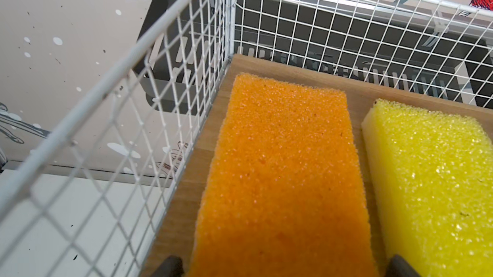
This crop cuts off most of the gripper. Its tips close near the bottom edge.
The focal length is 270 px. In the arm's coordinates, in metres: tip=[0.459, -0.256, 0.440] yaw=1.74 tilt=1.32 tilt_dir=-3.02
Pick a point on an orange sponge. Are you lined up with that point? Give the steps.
Orange sponge: pixel (286, 204)
Going straight down, the gripper lands at: (280, 269)
Gap right in the image ≈ 0.000 m
Gap up in the image ≈ 0.017 m
Image right, in the arm's axes = (cos(yaw), sin(yaw)) = (cos(1.74), sin(1.74)) = (-0.168, 0.986)
Image up, in the arm's axes = (-sin(yaw), cos(yaw)) = (-0.986, -0.168)
Move = gap right × image right + gap up × image up = 0.000 × (-0.168, 0.986) + 0.017 × (-0.986, -0.168) = (-0.017, -0.003) m
Goal = tip + move = (0.459, -0.256) + (-0.017, -0.003) = (0.442, -0.259) m
Distance to move = √((-0.017)² + (-0.003)²) = 0.017 m
Lined up (within 0.02 m)? 0.017 < 0.02, so yes
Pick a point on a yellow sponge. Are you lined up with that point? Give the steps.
Yellow sponge: pixel (471, 224)
Going straight down, the gripper lands at: (280, 269)
Gap right in the image ≈ 0.082 m
Gap up in the image ≈ 0.019 m
Image right, in the arm's axes = (cos(yaw), sin(yaw)) = (cos(1.74), sin(1.74)) = (-0.168, 0.986)
Image up, in the arm's axes = (-sin(yaw), cos(yaw)) = (-0.986, -0.168)
Move = gap right × image right + gap up × image up = 0.082 × (-0.168, 0.986) + 0.019 × (-0.986, -0.168) = (-0.033, 0.078) m
Goal = tip + move = (0.459, -0.256) + (-0.033, 0.078) = (0.426, -0.178) m
Distance to move = √((-0.033)² + 0.078²) = 0.085 m
Lined up (within 0.02 m)? 0.085 ≥ 0.02, so no
